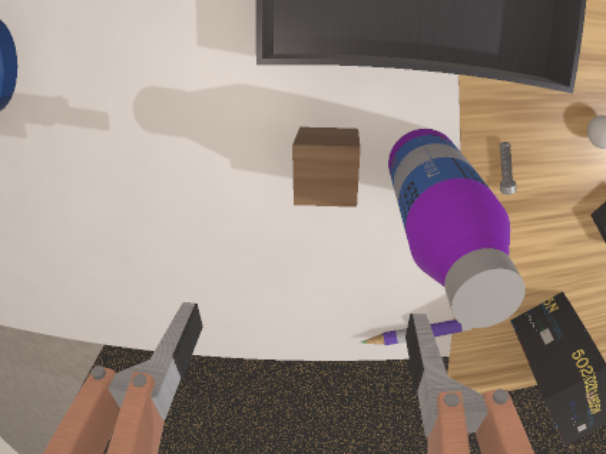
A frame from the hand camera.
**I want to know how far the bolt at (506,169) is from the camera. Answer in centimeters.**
23.1cm

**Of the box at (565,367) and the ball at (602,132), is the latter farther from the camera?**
No

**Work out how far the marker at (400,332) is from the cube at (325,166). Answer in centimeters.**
18.3cm

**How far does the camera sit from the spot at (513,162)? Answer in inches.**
9.3in

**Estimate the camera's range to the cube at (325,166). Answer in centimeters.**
21.5cm

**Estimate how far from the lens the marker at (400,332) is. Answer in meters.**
0.320m

